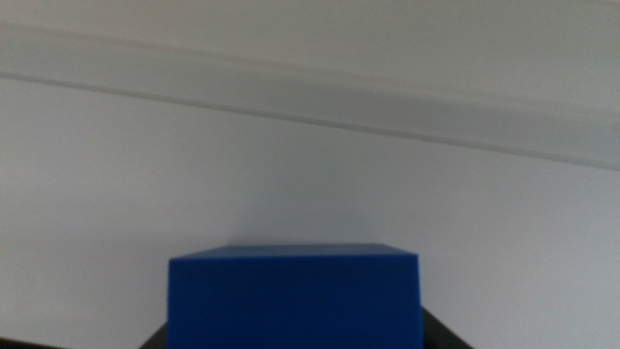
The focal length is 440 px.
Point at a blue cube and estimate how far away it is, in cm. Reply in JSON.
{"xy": [294, 297], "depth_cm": 8.5}
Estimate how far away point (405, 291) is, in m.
0.090
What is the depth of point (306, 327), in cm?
8.7
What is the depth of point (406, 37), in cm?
15.4
